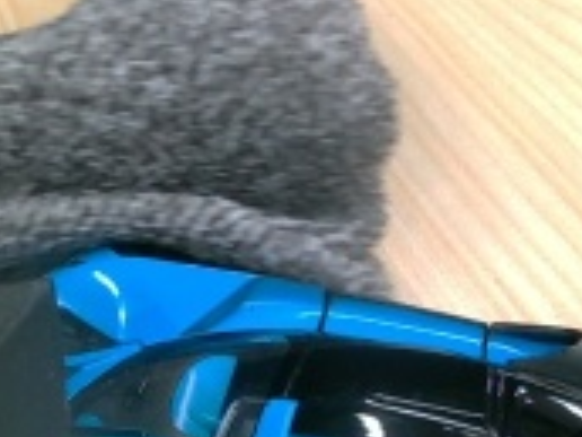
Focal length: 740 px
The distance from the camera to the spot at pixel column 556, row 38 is 18.9 cm.
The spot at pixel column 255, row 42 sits 12.0 cm from the camera.
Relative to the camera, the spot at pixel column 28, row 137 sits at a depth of 11.8 cm.
